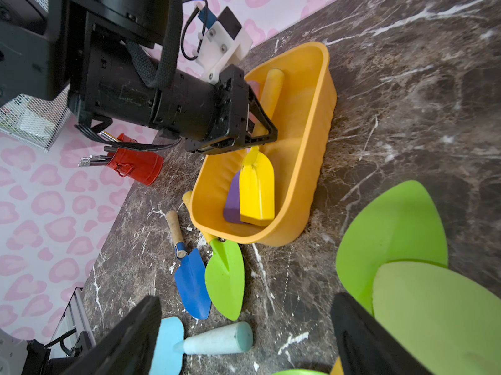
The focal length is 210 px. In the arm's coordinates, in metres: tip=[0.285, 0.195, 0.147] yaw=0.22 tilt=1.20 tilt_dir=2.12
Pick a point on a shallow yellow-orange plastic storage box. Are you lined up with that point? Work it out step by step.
Shallow yellow-orange plastic storage box: pixel (299, 64)
Spot straight below the gripper: (344, 329)
Offset right in the picture ≈ 0.037 m (measured parallel to the ground, though from here the point appears left of the landing spot)
Offset up in the picture ≈ 0.279 m
Picture right, in the arm's axes = (cos(yaw), sin(yaw)) = (cos(0.22), sin(0.22)) = (0.976, 0.218)
Picture up, in the arm's axes = (-sin(yaw), cos(yaw)) = (-0.218, 0.976)
Move = offset right × picture right + offset up × picture up = 0.037 × (0.976, 0.218) + 0.279 × (-0.218, 0.976) = (-0.025, 0.280) m
Target = tip + move = (0.285, 0.195) + (-0.025, 0.280) = (0.260, 0.475) m
Distance to move = √((-0.025)² + 0.280²) = 0.281 m
Lined up (within 0.02 m)? 0.281 ≥ 0.02, so no
